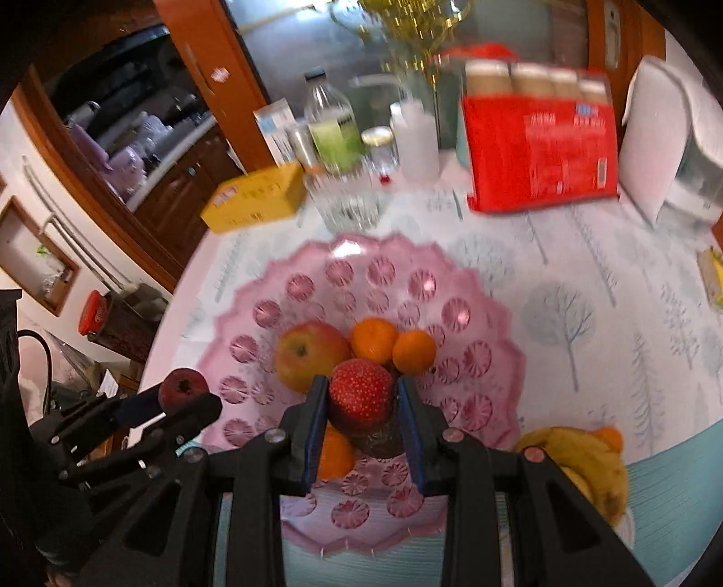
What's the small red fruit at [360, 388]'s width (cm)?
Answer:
2.5 cm
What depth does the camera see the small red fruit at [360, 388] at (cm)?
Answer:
10.6 cm
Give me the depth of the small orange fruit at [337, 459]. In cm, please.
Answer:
18.3 cm
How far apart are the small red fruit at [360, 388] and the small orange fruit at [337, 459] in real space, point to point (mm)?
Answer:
112 mm
